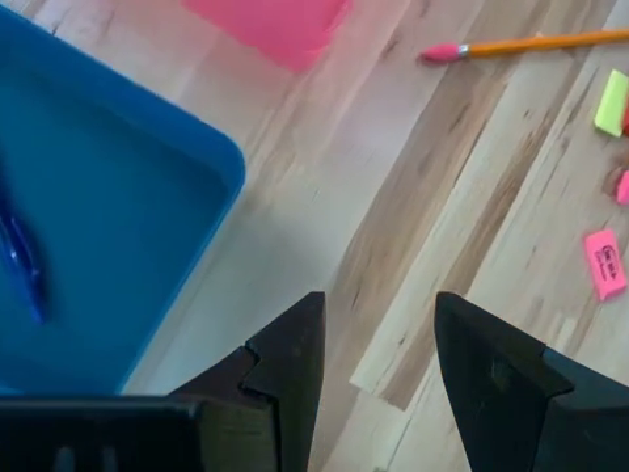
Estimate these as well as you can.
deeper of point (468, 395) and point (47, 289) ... Point (47, 289)
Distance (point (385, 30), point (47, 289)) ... 262 mm
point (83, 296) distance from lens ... 255 mm
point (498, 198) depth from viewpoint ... 287 mm
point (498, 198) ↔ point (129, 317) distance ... 250 mm
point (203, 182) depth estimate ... 264 mm
